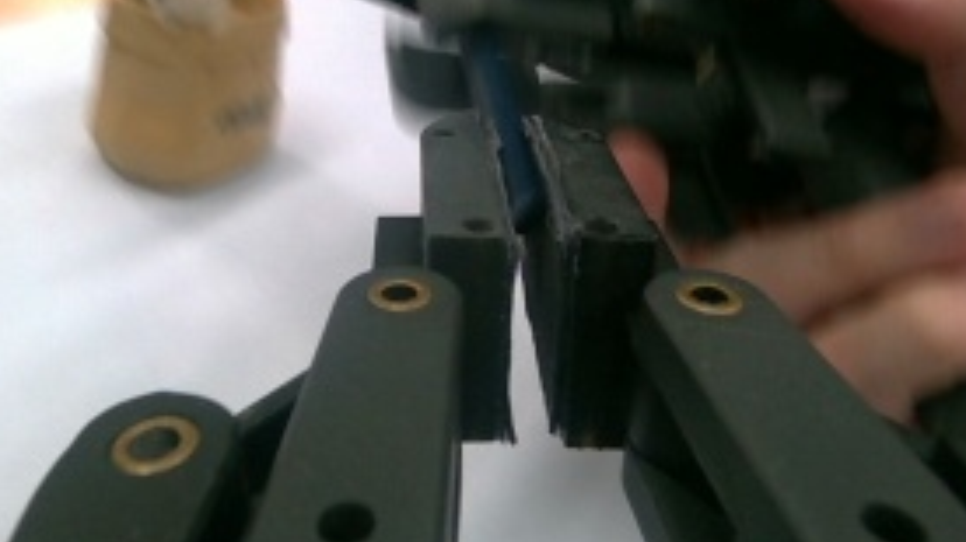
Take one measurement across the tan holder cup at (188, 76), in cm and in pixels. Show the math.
True size ≈ 7.3 cm
Opposite edges: (99, 69), (277, 83)
Size in pixels = √((277 - 99)² + (83 - 69)²) = 179 px
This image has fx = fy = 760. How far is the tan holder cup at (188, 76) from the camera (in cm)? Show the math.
Depth = focal length · true size / size in pixels = 760 · 7.3 / 179 = 31.0 cm
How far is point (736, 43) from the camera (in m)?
0.170
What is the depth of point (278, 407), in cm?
7.3
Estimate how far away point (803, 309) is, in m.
0.167
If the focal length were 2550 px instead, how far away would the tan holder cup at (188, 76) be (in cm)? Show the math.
Depth = focal length · true size / size in pixels = 2550 · 7.3 / 179 = 104.0 cm
